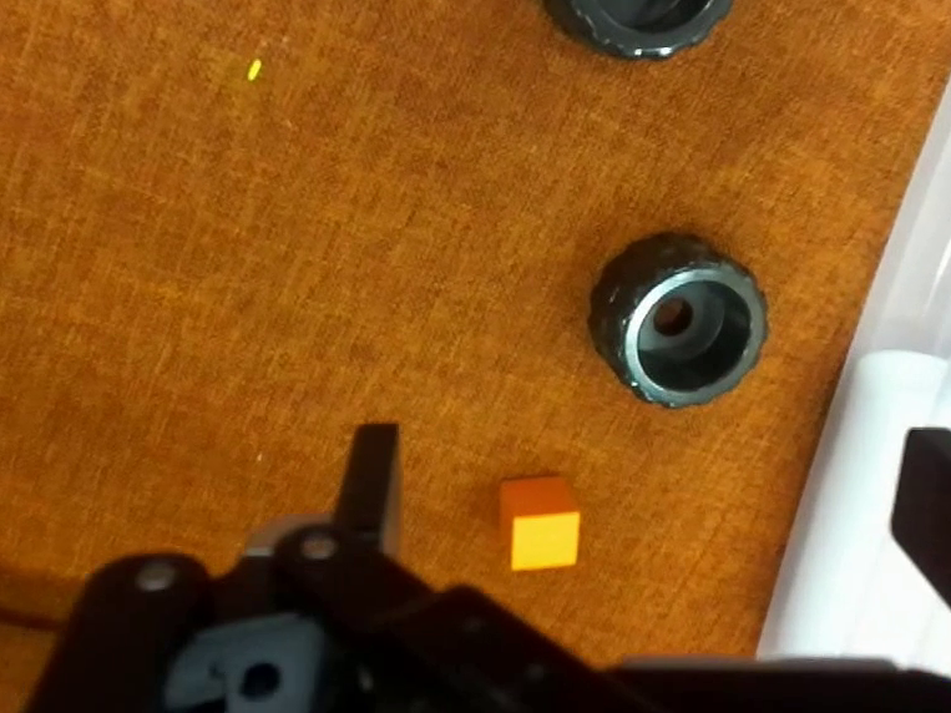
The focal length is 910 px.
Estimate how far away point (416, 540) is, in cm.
37.4
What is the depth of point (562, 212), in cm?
33.0
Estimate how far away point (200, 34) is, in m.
0.287
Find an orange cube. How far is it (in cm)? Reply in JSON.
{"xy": [536, 497], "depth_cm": 35.9}
